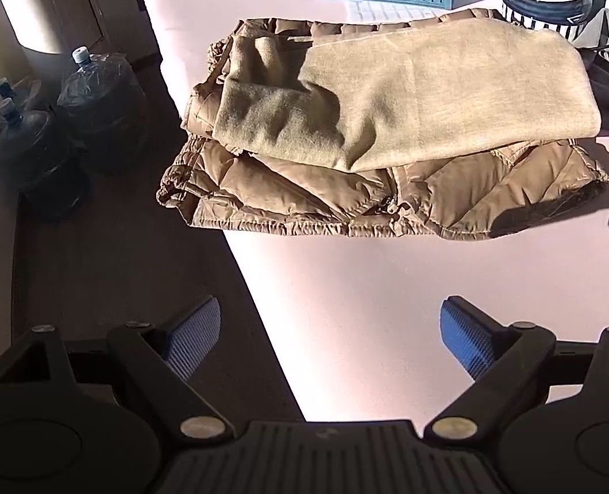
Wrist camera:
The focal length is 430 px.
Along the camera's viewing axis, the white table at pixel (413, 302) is 26 cm out.
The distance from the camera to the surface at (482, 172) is 28 cm.
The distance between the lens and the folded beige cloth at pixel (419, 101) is 31 cm.
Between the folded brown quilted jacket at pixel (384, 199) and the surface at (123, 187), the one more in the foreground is the folded brown quilted jacket at pixel (384, 199).
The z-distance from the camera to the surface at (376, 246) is 29 cm.
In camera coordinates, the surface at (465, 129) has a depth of 28 cm.
